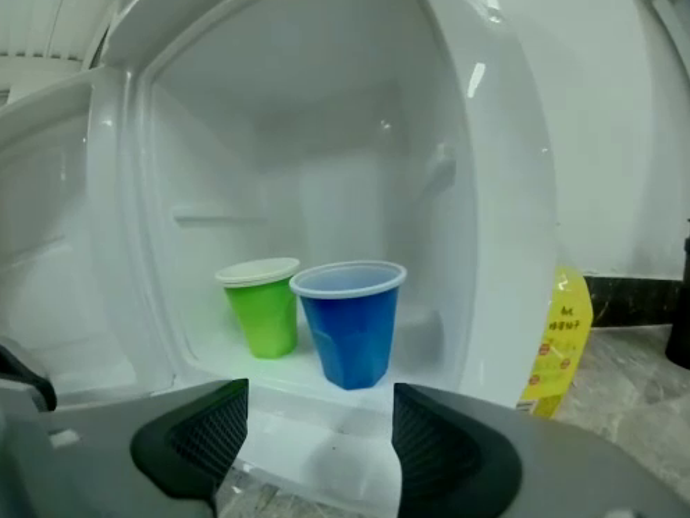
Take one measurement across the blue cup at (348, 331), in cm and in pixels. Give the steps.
Real size ≈ 9.8 cm
Endpoints: (348, 262), (348, 389)
Size in the image = 389 - 262 = 127 px
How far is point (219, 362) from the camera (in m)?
0.177
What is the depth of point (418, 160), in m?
0.189
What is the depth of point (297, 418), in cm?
14.5
